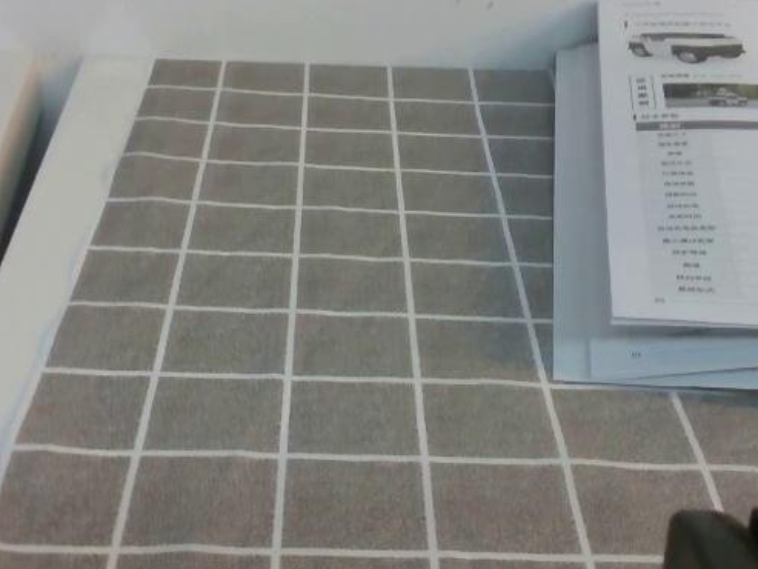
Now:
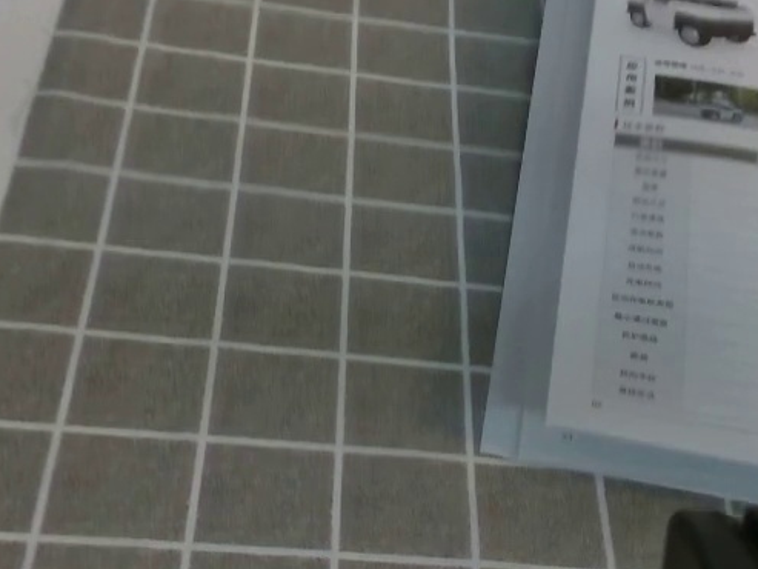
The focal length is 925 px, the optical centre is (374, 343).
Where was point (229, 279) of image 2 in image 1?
[301, 267]
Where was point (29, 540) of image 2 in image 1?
[133, 455]
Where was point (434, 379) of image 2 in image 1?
[499, 328]
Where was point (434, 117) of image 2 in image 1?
[469, 156]
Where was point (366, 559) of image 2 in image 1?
[456, 461]
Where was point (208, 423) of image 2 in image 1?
[292, 367]
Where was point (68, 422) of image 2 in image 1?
[164, 369]
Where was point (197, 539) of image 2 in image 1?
[291, 450]
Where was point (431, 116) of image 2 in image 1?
[466, 155]
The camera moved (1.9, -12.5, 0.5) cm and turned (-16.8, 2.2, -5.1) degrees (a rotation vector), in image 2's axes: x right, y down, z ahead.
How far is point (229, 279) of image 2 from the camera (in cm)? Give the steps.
Same point in image 1: (301, 267)
Lens distortion: small
Without the rotation = (301, 267) rotated by (16.8, -2.2, 5.1) degrees = (279, -30)
Parallax in y = -30 − 279 = -309 px
Pixels from centre = -30 − 343 = -373 px
Depth = (focal length × move down − pixels from centre × move ahead) ÷ parallax = (925 × (-12.5) − (-373) × 0.5) ÷ (-309) = (-11562.5 − (-186.5)) ÷ (-309) = -11376 ÷ (-309) = 36.8 cm
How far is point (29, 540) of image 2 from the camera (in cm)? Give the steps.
Same point in image 1: (133, 455)
Lens distortion: small
Without the rotation = (133, 455) rotated by (16.8, -2.2, 5.1) degrees = (95, 157)
Parallax in y = 157 − 540 = -383 px
Pixels from centre = 157 − 343 = -186 px
Depth = (focal length × move down − pixels from centre × move ahead) ÷ parallax = (925 × (-12.5) − (-186) × 0.5) ÷ (-383) = (-11562.5 − (-93)) ÷ (-383) = -11469.5 ÷ (-383) = 29.9 cm
